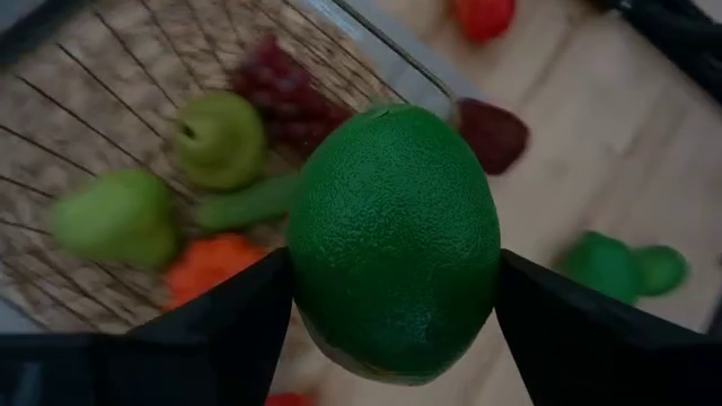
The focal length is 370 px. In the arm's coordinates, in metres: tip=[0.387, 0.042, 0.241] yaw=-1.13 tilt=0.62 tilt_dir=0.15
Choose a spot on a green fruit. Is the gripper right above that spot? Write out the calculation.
Green fruit: at (395, 246)
Going straight down, the gripper lands at: (397, 270)
Offset right in the image ≈ -0.008 m
Offset up in the image ≈ 0.005 m
Image right, in the arm's axes = (cos(yaw), sin(yaw)) = (cos(-1.13), sin(-1.13)) = (0.427, -0.904)
Image up, in the arm's axes = (-sin(yaw), cos(yaw)) = (0.904, 0.427)
Move = offset right × image right + offset up × image up = -0.008 × (0.427, -0.904) + 0.005 × (0.904, 0.427) = (0.001, 0.009) m
Target = tip + move = (0.387, 0.042) + (0.001, 0.009) = (0.388, 0.051) m
Distance to move = √(0.001² + 0.009²) = 0.009 m
Lined up (within 0.02 m)? 0.009 < 0.02, so yes
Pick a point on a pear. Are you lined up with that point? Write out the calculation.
Pear: at (111, 220)
Going straight down, the gripper lands at: (397, 270)
Offset right in the image ≈ -0.154 m
Offset up in the image ≈ 0.043 m
Image right, in the arm's axes = (cos(yaw), sin(yaw)) = (cos(-1.13), sin(-1.13)) = (0.427, -0.904)
Image up, in the arm's axes = (-sin(yaw), cos(yaw)) = (0.904, 0.427)
Move = offset right × image right + offset up × image up = -0.154 × (0.427, -0.904) + 0.043 × (0.904, 0.427) = (-0.027, 0.158) m
Target = tip + move = (0.387, 0.042) + (-0.027, 0.158) = (0.360, 0.200) m
Distance to move = √((-0.027)² + 0.158²) = 0.160 m
Lined up (within 0.02 m)? 0.160 ≥ 0.02, so no
